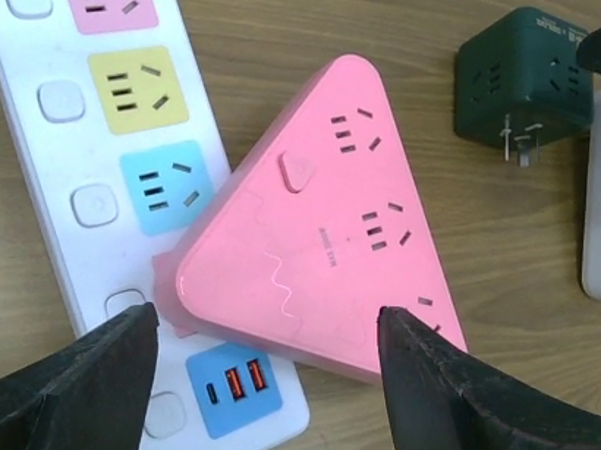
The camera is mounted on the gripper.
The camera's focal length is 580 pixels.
Operator: Interpolating halfway from the power strip at pixel column 96, row 144 toward the pink adapter at pixel column 330, row 246, is the new point to the right or left of where you started?
Robot: right
Operator: If a divider were set up midway between the pink adapter at pixel column 330, row 246 and the power strip at pixel column 96, row 144, which compartment would the power strip at pixel column 96, row 144 end up in, from the camera's view: right or left?
Robot: left
